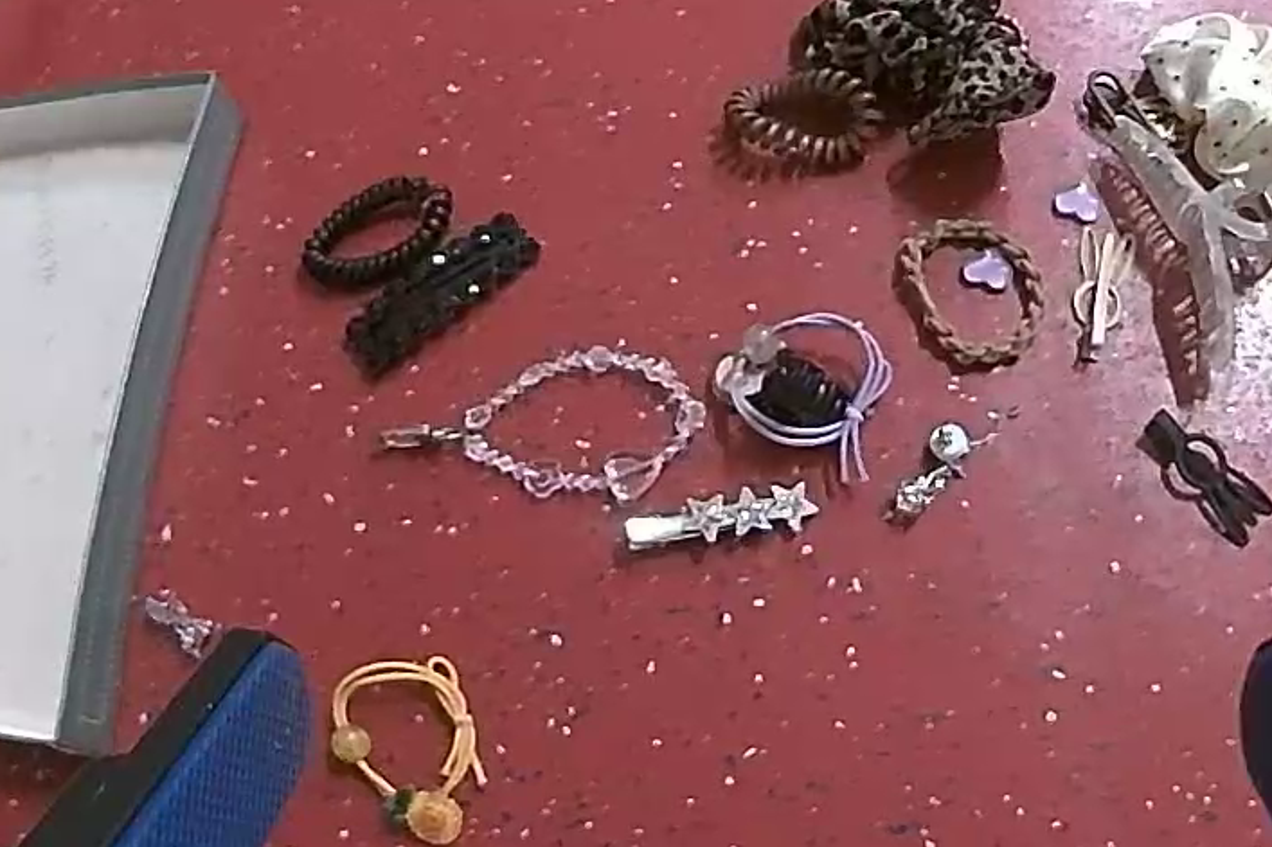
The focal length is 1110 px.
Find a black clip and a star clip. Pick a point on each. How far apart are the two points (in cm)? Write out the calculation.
Black clip: pixel (441, 286), depth ≈ 41.1 cm
Star clip: pixel (724, 518), depth ≈ 36.0 cm
Gap across the image ≈ 13.5 cm
Depth gap = 41.1 - 36.0 = 5.1 cm
Straight-line distance = sqrt(gap across the image^2 + depth gap^2) = sqrt(13.5^2 + 5.1^2) = 14.4 cm
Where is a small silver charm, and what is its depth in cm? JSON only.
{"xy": [179, 626], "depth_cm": 35.7}
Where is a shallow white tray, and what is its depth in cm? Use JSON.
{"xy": [81, 249], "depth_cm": 43.2}
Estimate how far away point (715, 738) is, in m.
0.336
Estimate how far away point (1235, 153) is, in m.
0.406
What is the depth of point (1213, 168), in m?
0.410
